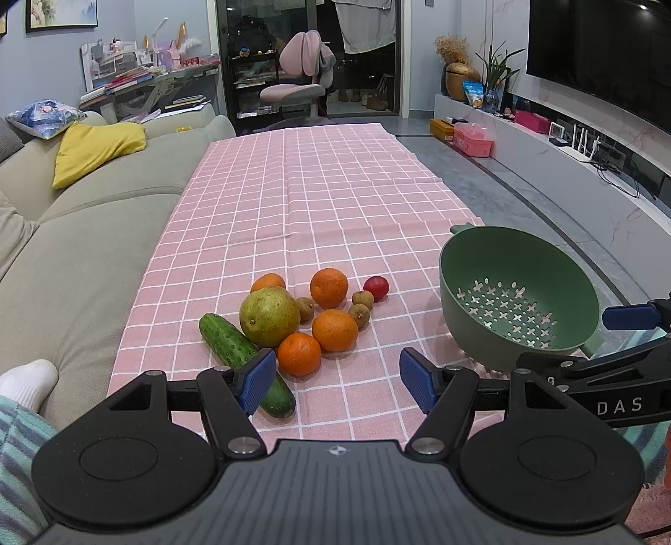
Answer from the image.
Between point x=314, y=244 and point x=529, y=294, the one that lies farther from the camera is point x=314, y=244.
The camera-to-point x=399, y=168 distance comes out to 70 cm.
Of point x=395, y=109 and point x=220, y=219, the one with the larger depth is point x=395, y=109.
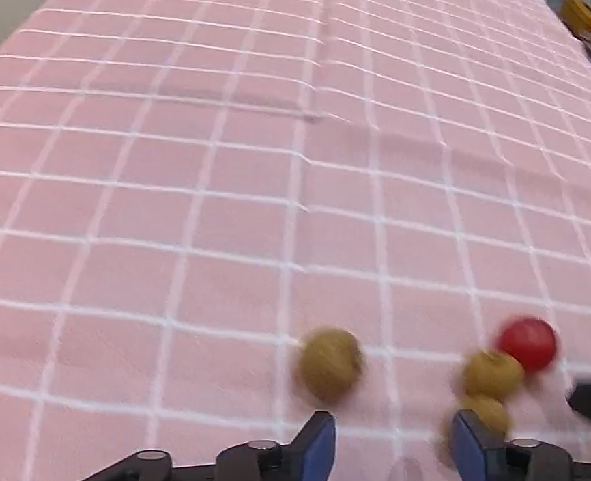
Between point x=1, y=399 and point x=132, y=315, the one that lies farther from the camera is point x=132, y=315.
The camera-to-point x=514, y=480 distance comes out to 9 cm.
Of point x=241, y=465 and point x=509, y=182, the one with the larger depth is point x=509, y=182.
